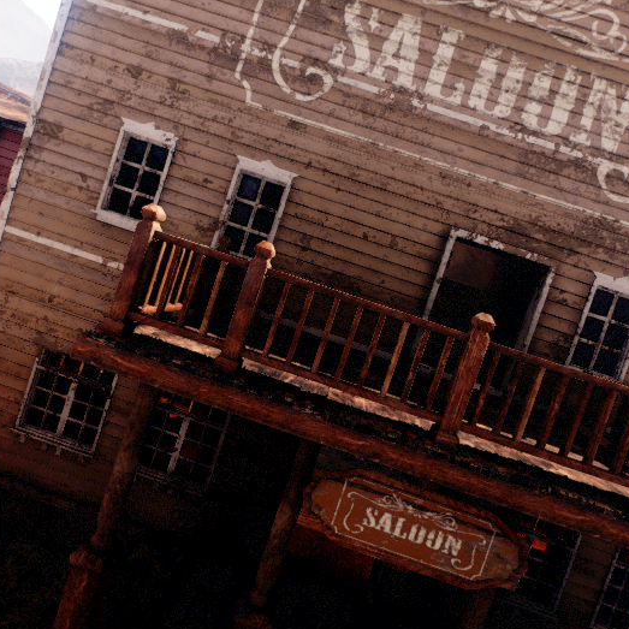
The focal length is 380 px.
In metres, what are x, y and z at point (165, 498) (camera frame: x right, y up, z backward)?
(-2.47, -3.07, -6.74)

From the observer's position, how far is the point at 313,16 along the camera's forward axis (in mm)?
6017

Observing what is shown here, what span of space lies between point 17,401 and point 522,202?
354 inches

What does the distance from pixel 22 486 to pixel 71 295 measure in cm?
330

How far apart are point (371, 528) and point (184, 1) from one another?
25.8 ft

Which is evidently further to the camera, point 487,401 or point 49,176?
point 49,176

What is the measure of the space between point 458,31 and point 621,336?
32.3 ft

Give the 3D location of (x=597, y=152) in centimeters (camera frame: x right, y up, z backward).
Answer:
(450, 258, -577)

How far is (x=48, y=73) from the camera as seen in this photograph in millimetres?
6417

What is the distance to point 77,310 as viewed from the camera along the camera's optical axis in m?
6.67

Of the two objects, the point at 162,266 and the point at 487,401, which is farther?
the point at 487,401

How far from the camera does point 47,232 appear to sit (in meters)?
6.63

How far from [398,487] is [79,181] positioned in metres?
6.73

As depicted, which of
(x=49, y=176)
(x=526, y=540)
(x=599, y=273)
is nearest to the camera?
(x=526, y=540)

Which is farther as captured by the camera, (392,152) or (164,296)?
(392,152)

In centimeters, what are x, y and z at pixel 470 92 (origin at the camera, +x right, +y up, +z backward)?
(251, 355, -586)

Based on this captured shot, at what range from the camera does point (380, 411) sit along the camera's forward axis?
3526 mm

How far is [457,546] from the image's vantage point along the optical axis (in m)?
3.05

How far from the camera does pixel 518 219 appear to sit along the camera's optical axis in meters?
5.93

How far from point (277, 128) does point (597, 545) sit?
8520 mm

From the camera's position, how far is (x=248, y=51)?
241 inches

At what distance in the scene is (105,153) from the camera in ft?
21.1

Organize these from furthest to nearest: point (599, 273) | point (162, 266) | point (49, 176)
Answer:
point (49, 176)
point (599, 273)
point (162, 266)
